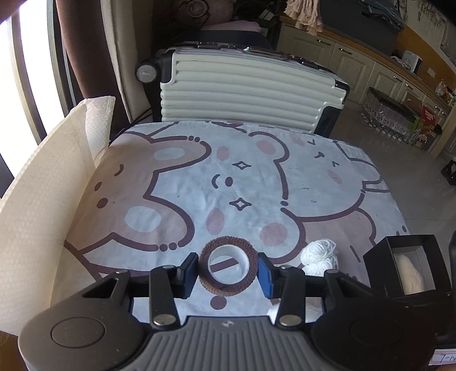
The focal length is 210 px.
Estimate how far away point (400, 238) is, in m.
0.285
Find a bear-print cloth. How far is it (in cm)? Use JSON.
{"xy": [168, 188], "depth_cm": 37.5}
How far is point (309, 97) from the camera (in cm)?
46.5
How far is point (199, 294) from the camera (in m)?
0.268
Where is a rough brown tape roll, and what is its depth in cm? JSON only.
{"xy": [221, 289], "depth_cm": 13.4}
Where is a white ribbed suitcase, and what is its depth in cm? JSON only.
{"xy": [249, 84], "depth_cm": 44.1}
